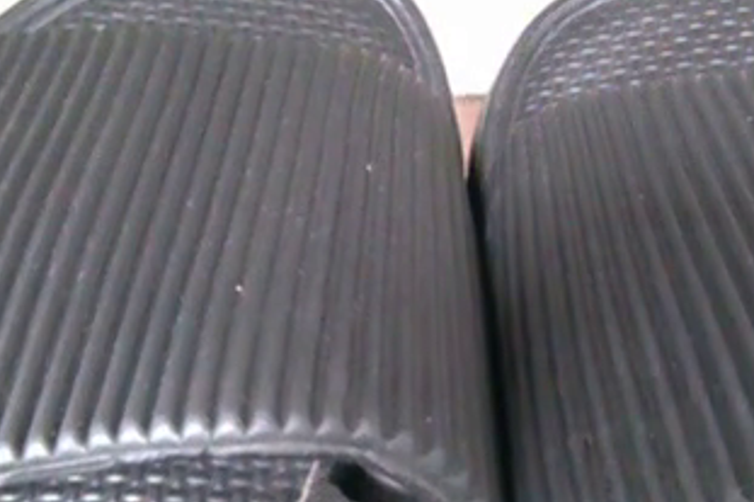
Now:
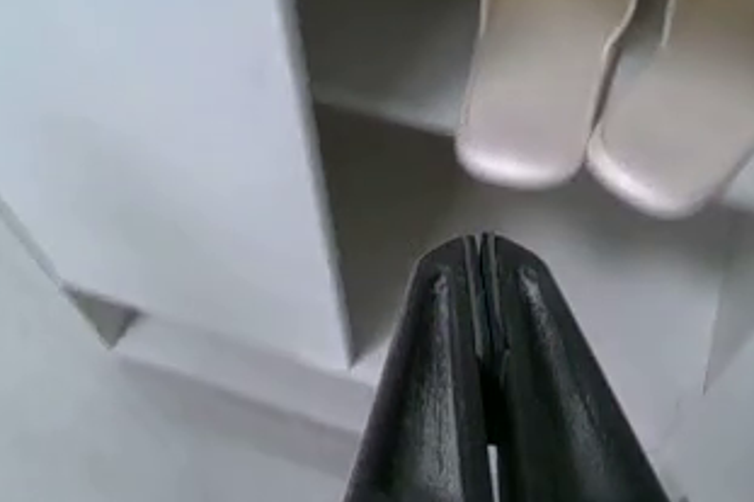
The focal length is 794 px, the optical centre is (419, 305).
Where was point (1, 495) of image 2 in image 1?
out of view
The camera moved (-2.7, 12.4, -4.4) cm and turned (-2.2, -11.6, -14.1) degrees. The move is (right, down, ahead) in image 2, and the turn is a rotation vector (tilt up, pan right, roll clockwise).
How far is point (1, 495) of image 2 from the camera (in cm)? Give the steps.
Same point in image 1: out of view, so can't triangulate
Depth by eye ~ 79.6 cm
